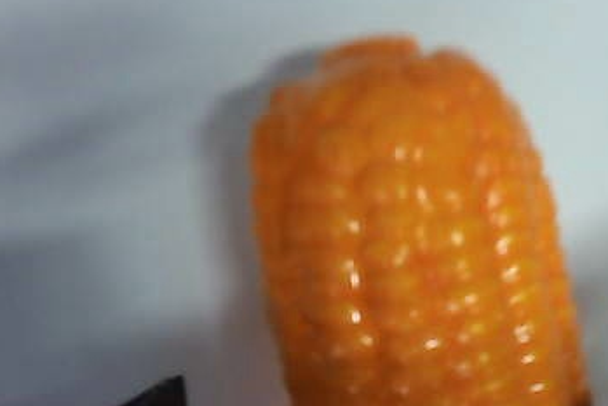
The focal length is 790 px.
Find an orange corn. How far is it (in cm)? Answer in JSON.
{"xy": [425, 399], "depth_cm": 11.8}
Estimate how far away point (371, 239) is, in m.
0.118
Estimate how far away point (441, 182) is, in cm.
12.0
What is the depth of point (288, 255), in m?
0.122
